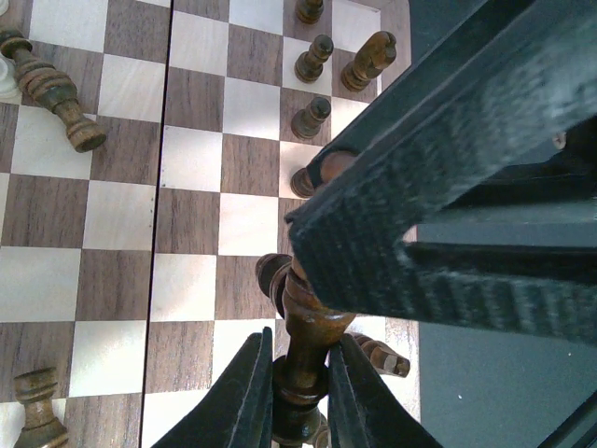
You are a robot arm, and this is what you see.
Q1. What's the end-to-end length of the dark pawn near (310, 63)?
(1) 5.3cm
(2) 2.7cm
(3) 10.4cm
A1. 2

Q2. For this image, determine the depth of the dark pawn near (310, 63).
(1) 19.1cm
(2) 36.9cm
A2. 1

